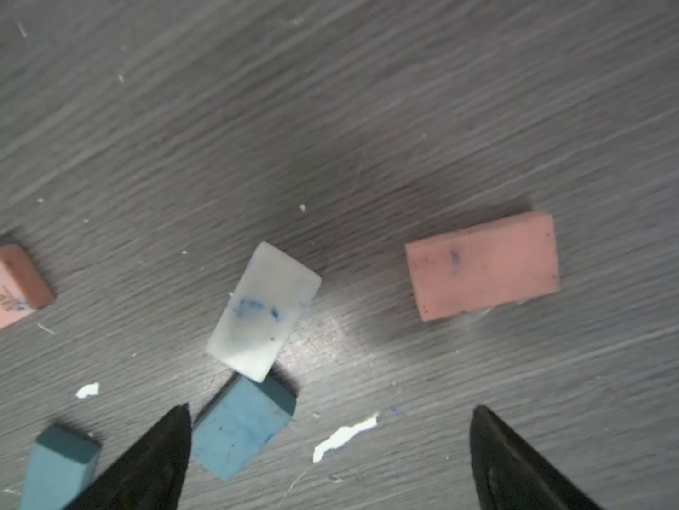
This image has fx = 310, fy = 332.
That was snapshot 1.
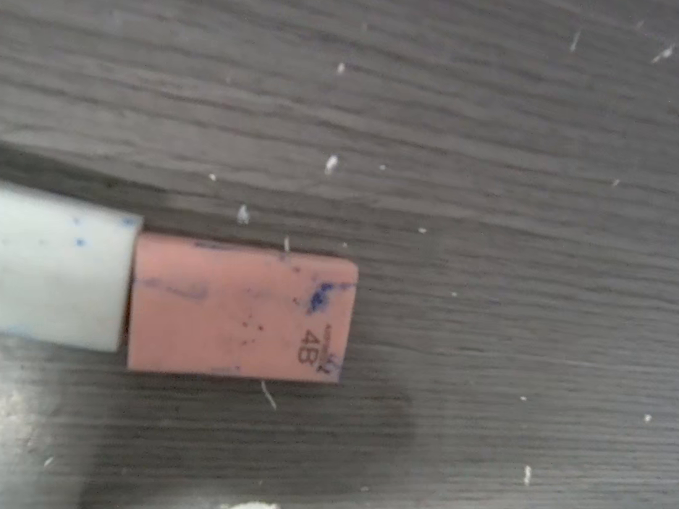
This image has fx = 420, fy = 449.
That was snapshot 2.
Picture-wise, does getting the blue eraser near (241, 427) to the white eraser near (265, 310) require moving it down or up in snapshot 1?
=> up
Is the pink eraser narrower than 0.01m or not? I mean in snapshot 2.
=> no
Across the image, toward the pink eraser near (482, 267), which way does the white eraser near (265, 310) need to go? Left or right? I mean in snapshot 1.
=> right
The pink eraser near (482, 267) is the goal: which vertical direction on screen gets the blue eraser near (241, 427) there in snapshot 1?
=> up
